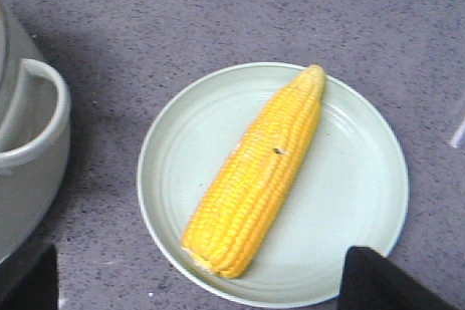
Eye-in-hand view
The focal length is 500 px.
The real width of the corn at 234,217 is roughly 5 cm.
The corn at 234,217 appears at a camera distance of 33 cm.
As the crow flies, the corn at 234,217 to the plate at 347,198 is 10 cm.
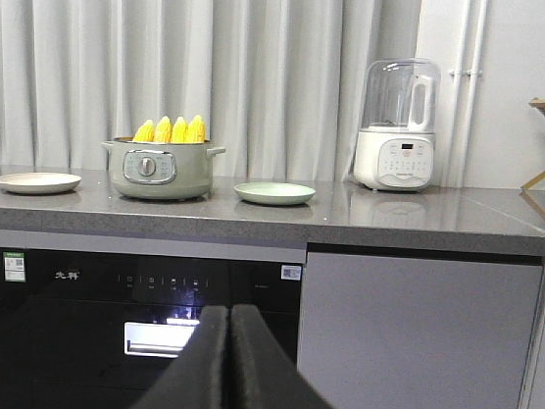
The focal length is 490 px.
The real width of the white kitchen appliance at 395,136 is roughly 20 cm.
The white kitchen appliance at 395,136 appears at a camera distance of 135 cm.
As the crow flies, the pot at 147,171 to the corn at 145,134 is 16 cm.
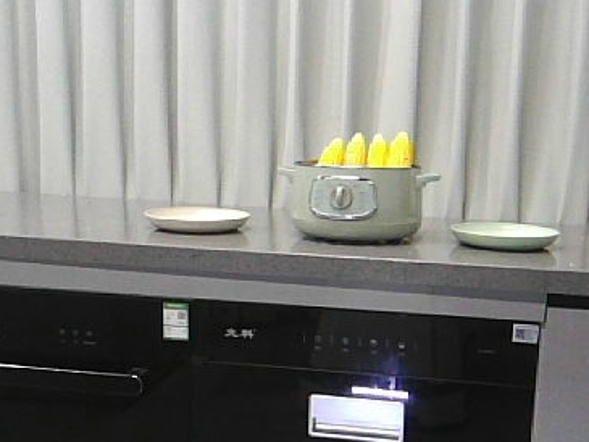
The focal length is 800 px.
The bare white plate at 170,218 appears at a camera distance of 146 cm.
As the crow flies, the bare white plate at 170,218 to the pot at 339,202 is 33 cm.
